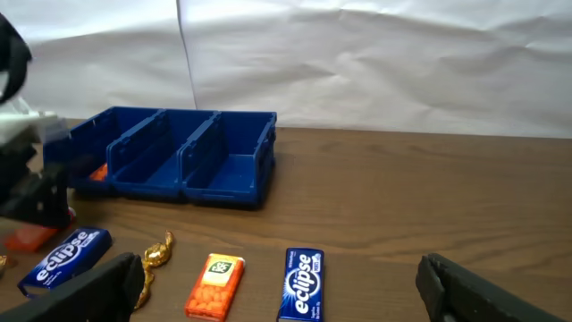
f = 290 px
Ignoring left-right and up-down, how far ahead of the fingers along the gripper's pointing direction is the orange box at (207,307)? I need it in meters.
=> 0.090
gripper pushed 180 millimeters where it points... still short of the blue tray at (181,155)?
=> Yep.
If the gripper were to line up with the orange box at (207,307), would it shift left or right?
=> left
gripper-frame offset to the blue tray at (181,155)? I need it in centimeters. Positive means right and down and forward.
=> (-13.4, 9.1, 25.3)
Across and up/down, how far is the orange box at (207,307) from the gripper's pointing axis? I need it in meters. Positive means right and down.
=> (-0.069, 0.157)
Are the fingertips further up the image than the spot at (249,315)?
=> Yep.
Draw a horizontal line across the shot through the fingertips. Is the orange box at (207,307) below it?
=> Yep.
